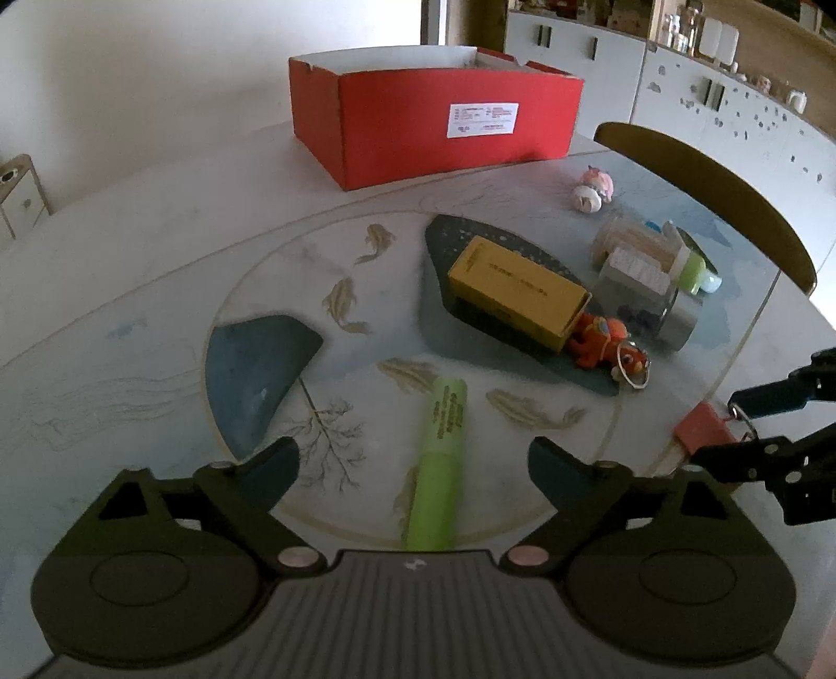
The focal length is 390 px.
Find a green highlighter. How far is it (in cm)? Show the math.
Location: (439, 460)
Opposite edges: (417, 462), (462, 469)
Size in pixels = √((462 - 417)² + (469 - 462)²) = 46 px
Real size ≈ 1.9 cm
Distance = focal length · real size / size in pixels = 390 · 1.9 / 46 = 16.1 cm
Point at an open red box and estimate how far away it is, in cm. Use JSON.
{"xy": [433, 125], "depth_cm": 30.8}
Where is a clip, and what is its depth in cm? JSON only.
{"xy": [700, 430], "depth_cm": 16.2}
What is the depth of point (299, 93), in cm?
36.1
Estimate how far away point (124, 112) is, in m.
0.691
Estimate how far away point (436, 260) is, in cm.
26.2
